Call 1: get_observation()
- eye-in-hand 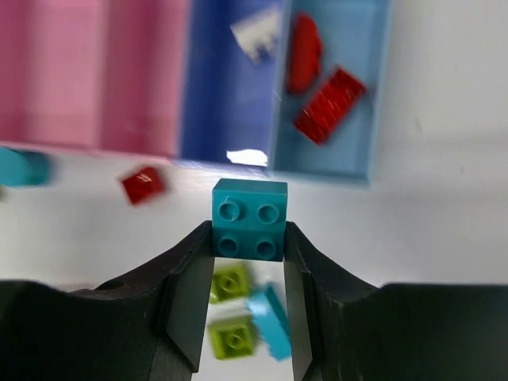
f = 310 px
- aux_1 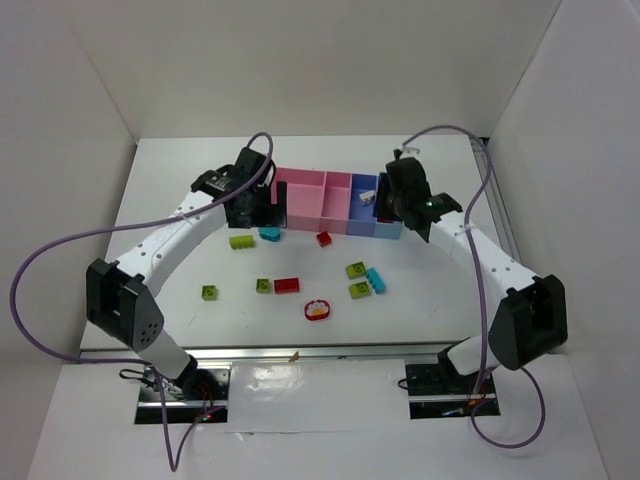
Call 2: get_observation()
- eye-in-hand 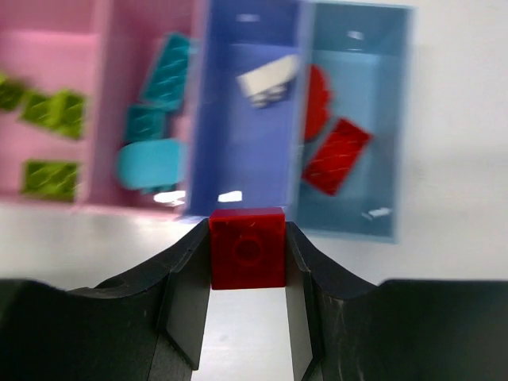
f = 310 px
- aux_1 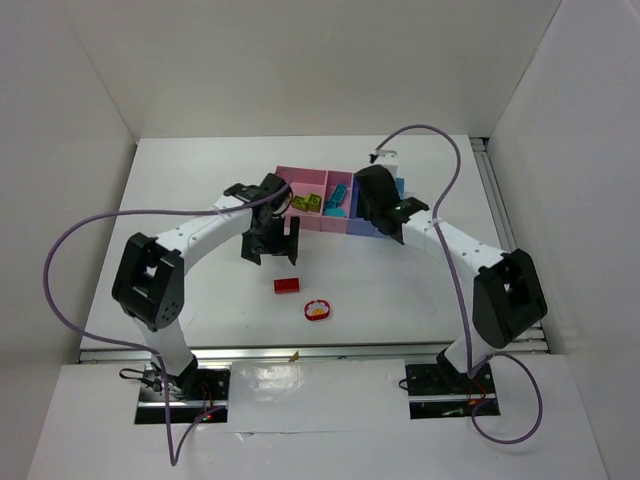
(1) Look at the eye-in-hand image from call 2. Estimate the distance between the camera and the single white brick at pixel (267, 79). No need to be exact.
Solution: The depth of the single white brick at pixel (267, 79) is 10 inches.
